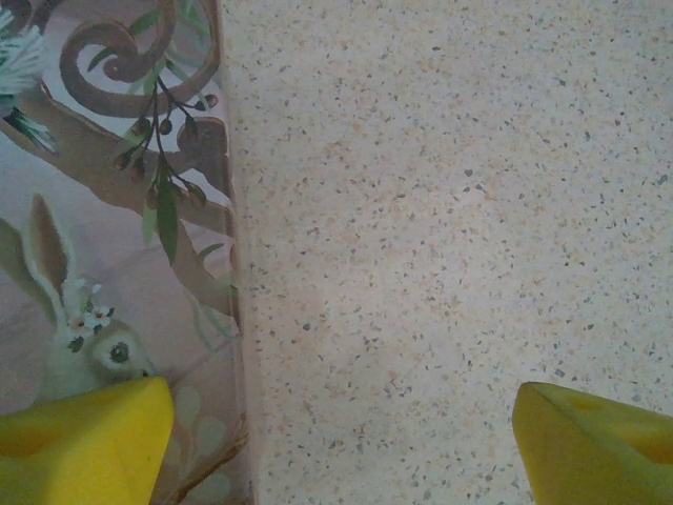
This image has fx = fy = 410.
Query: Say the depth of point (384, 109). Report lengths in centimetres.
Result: about 20.6 centimetres
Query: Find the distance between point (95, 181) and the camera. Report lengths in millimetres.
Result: about 100 millimetres
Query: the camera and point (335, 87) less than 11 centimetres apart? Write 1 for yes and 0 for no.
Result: 0
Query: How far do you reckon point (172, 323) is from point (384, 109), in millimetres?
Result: about 154 millimetres
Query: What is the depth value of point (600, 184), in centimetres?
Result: about 21.3 centimetres
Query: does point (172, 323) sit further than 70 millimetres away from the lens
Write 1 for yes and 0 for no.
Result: 1
